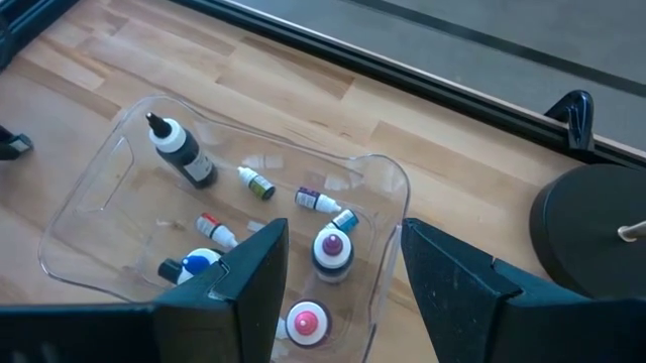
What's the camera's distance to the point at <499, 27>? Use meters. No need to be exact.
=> The distance between the camera and the point at <499, 27> comes out to 1.57 metres.
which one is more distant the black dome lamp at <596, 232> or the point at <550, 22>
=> From the camera's viewpoint, the farther of the black dome lamp at <596, 232> and the point at <550, 22> is the point at <550, 22>.
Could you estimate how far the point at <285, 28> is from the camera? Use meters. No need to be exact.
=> The point at <285, 28> sits 0.46 metres from the camera.
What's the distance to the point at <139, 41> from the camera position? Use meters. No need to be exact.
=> The camera sees the point at <139, 41> at a depth of 0.47 metres.
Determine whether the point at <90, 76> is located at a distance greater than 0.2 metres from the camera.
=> Yes
